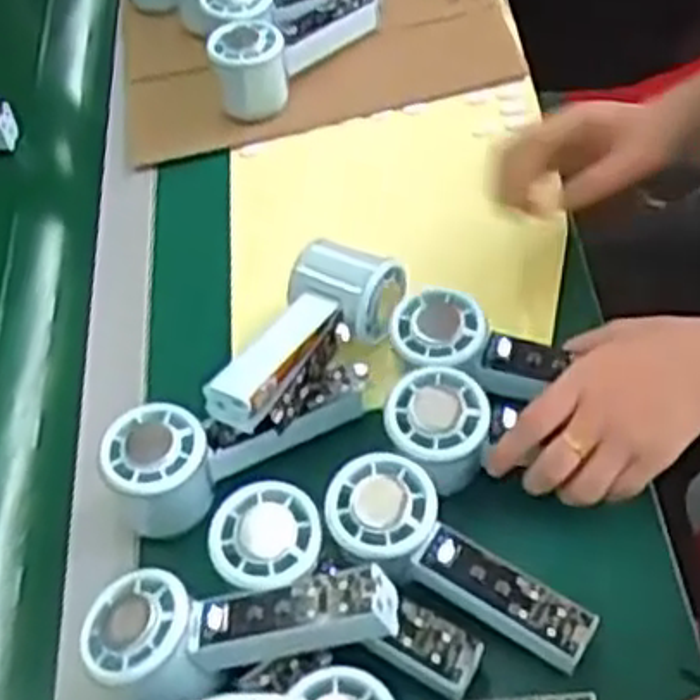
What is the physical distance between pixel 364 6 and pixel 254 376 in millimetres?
344

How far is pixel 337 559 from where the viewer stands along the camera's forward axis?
567mm

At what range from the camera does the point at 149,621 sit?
0.55 metres

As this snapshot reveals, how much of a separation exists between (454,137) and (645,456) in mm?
341

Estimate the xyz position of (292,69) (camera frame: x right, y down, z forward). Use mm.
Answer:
(-45, -216, 820)

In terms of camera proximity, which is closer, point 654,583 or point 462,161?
point 654,583

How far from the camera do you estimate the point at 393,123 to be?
817 millimetres

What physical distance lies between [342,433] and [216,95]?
31.3cm

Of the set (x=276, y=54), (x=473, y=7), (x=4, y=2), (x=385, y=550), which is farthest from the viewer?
(x=4, y=2)

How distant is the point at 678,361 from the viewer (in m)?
0.58

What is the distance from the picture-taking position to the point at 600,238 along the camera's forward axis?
84.9 cm

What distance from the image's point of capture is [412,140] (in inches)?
32.66

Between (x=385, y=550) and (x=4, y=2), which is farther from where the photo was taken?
(x=4, y=2)

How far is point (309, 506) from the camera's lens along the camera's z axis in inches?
22.67

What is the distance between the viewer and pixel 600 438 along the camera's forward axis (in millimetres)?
575

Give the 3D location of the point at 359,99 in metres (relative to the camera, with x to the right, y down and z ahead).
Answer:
(0.007, -0.193, 0.818)

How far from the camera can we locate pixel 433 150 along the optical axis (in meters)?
0.84

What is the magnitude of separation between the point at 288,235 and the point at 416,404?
388 millimetres

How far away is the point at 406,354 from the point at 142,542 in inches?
7.24

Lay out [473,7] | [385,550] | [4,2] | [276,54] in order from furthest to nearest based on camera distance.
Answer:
[4,2] > [473,7] > [276,54] > [385,550]

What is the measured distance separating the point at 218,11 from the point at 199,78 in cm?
5.4

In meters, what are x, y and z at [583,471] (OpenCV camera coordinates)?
(0.126, 0.065, 0.579)

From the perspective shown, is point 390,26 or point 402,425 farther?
point 390,26
